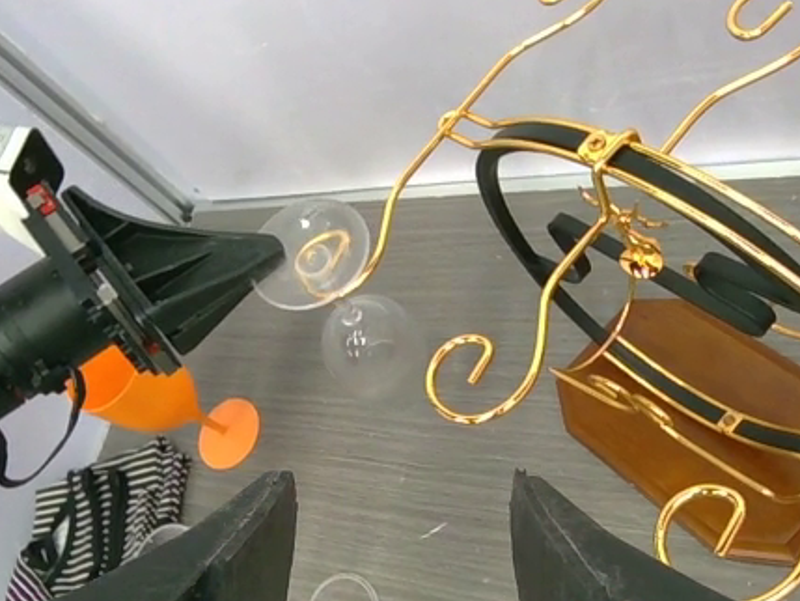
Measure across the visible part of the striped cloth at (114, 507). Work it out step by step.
Physical span ≈ 20.1 cm
Opposite edges: (17, 560), (186, 470)
Span in pixels = √((186 - 17)² + (560 - 470)²) = 191 px
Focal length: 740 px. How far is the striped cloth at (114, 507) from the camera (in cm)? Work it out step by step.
Distance from the camera = focal length × physical span / span in pixels = 740 × 20.1 / 191 = 77.9 cm
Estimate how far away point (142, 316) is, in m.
0.366
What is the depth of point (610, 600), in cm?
8.4
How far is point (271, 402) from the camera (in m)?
0.727
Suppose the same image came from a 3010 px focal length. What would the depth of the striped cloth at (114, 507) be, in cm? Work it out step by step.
Distance from the camera = focal length × physical span / span in pixels = 3010 × 20.1 / 191 = 316.8 cm
